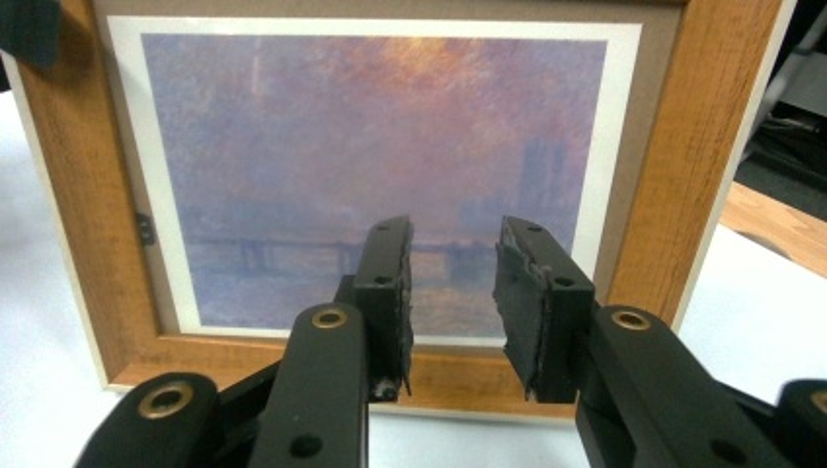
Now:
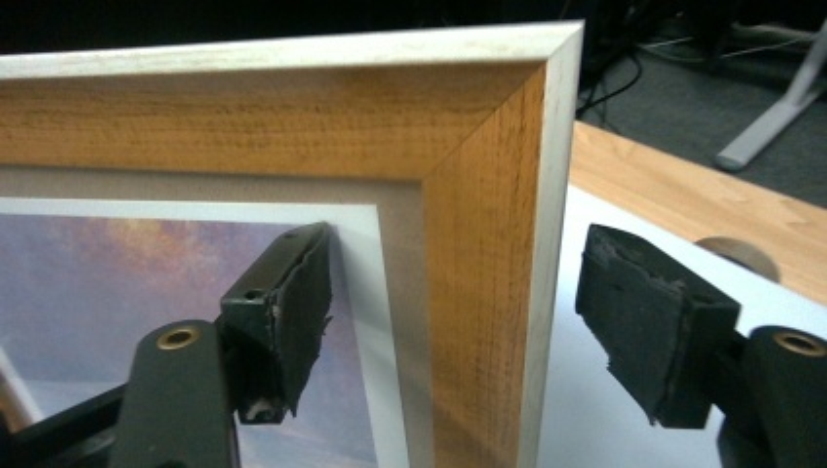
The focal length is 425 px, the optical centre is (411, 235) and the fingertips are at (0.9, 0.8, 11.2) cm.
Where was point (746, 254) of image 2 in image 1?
[764, 246]
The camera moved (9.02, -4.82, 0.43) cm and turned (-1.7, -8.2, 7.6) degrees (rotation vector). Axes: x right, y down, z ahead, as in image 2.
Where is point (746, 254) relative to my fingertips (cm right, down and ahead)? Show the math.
In image 1: (764, 246)
Lens distortion: small
Corrected for the turn = (764, 246) rotated by (1.7, 8.2, -7.6) degrees = (879, 176)
Shift in x = 879 − 746 = 133 px
Pixels from centre = 879 − 411 = 468 px
Depth = (focal length × move right − pixels from centre × move ahead) ÷ shift = (425 × 9.02 − 468 × 0.43) ÷ 133 = (3833.5 − 201.24) ÷ 133 = 3632.26 ÷ 133 = 27.3 cm
Right of the camera ≈ 21.7 cm
Down from the camera ≈ 1.3 cm
Offset = (right, down, depth) − fingertips = (21.7, 1.3, 27.3) − (0.9, 0.8, 11.2) = (20.8, 0.5, 16.1) cm
Between the fingers? no
